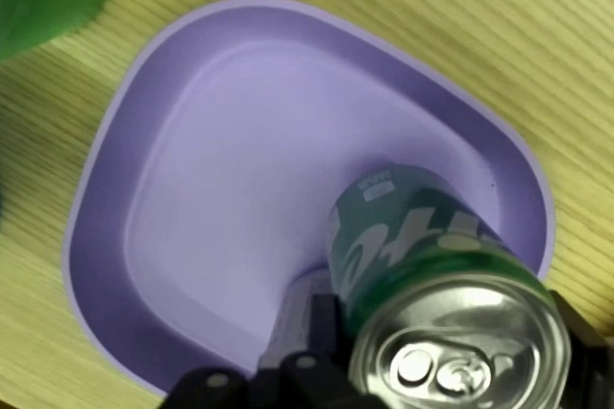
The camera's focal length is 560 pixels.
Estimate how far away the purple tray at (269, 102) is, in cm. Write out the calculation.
Real span ~ 17.4 cm
Edges: (65, 242), (481, 104)
Span in the image = sqrt((481 - 65)**2 + (242 - 104)**2) = 438 px
Depth = focal length * real span / span in the image = 560 * 17.4 / 438 = 22.2 cm
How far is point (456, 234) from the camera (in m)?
0.151
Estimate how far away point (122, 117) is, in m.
0.218
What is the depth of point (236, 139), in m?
0.241
